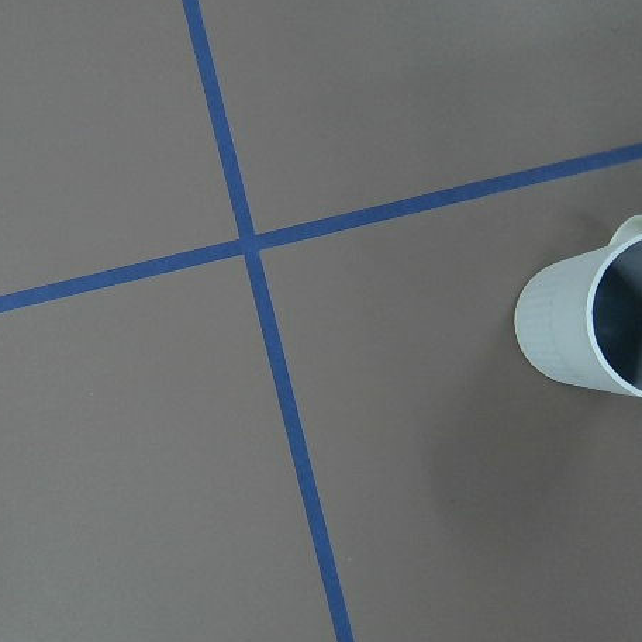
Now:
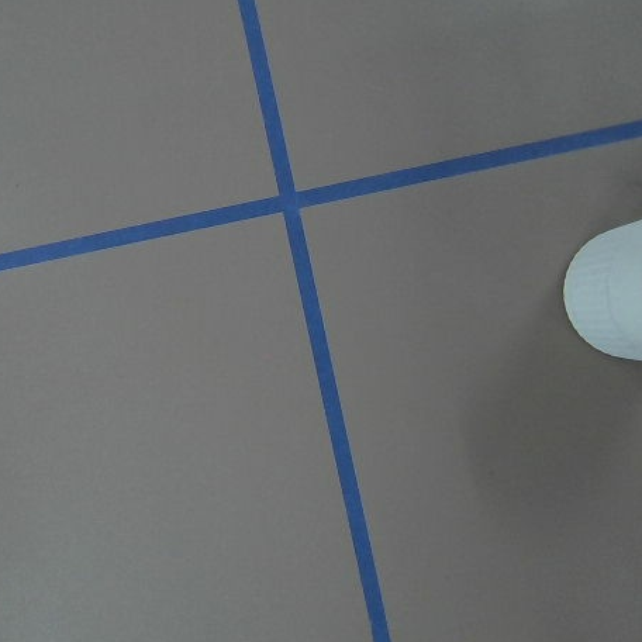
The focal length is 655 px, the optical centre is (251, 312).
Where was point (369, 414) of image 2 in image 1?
[333, 447]
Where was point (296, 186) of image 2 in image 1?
[255, 229]
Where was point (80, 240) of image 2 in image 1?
[48, 287]
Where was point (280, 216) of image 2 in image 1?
[241, 258]
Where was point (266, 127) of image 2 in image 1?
[225, 173]
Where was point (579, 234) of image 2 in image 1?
[527, 267]
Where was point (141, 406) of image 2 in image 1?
[111, 446]
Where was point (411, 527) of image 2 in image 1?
[377, 555]
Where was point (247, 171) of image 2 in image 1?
[207, 216]
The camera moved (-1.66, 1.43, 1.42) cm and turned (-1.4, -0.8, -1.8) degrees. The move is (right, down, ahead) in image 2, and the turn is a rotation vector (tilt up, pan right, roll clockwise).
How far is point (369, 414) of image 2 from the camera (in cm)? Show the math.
Match in image 1: (333, 447)
Lens distortion: small
Corrected for the turn = (333, 447) rotated by (1.4, 0.8, 1.8) degrees = (338, 433)
Parallax in x = 338 - 369 = -31 px
Pixels from centre = 338 - 251 = 87 px
Depth = (focal length * move right - pixels from centre * move ahead) / parallax = (655 * (-1.66) - 87 * 1.42) / (-31) = (-1087.3 - 123.54) / (-31) = -1210.84 / (-31) = 39.1 cm
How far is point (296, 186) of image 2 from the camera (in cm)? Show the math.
Match in image 1: (255, 229)
Lens distortion: small
Corrected for the turn = (255, 229) rotated by (1.4, 0.8, 1.8) degrees = (267, 213)
Parallax in x = 267 - 296 = -29 px
Pixels from centre = 267 - 251 = 16 px
Depth = (focal length * move right - pixels from centre * move ahead) / parallax = (655 * (-1.66) - 16 * 1.42) / (-29) = (-1087.3 - 22.72) / (-29) = -1110.02 / (-29) = 38.3 cm
